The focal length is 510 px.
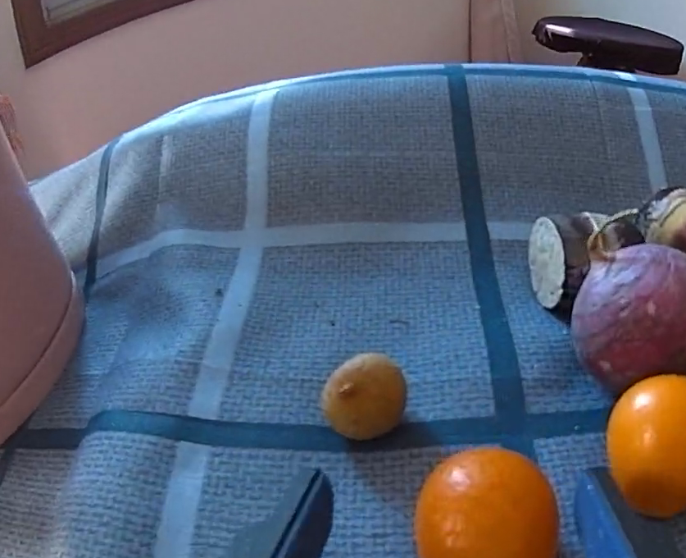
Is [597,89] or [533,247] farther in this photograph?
[597,89]

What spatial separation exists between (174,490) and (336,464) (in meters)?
0.052

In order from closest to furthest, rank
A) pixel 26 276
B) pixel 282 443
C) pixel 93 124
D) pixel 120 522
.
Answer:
pixel 120 522 → pixel 282 443 → pixel 26 276 → pixel 93 124

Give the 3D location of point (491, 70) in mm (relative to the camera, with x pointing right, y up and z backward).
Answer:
(77, 120, -258)

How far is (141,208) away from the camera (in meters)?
0.257

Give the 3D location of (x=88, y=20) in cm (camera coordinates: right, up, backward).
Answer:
(-52.3, 51.2, -79.9)

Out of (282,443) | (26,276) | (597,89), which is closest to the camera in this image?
(282,443)

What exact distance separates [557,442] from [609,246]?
74mm

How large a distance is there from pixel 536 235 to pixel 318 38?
4.517 feet

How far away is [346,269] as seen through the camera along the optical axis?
8.67 inches

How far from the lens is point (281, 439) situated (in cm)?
15.5

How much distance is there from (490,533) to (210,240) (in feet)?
0.616

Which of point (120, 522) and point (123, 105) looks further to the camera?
point (123, 105)

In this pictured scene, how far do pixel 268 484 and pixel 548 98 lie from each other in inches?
9.06

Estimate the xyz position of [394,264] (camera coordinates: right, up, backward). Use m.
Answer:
(0.022, 0.006, -0.219)

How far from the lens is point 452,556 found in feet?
0.314

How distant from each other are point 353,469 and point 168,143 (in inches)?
8.10

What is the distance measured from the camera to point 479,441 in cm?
14.6

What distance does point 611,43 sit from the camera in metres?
1.498

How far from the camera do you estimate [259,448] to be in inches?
6.04

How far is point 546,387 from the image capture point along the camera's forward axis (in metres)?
0.157

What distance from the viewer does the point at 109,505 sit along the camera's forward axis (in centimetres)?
13.3

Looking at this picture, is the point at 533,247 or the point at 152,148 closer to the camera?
the point at 533,247
